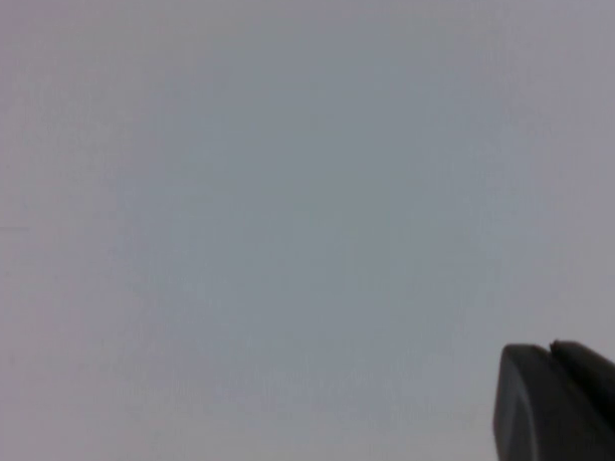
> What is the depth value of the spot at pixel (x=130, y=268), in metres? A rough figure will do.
Estimated at 0.47 metres.
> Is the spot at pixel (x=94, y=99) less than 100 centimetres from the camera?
yes
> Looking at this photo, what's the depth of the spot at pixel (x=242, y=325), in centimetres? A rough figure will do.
Roughly 47 centimetres from the viewpoint.
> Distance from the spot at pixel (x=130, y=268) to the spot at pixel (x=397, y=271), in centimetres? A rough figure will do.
Somewhere around 20 centimetres.
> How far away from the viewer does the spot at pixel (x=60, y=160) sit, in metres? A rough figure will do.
The camera is 0.46 metres from the spot at pixel (x=60, y=160).
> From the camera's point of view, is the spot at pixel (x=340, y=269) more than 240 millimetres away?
yes
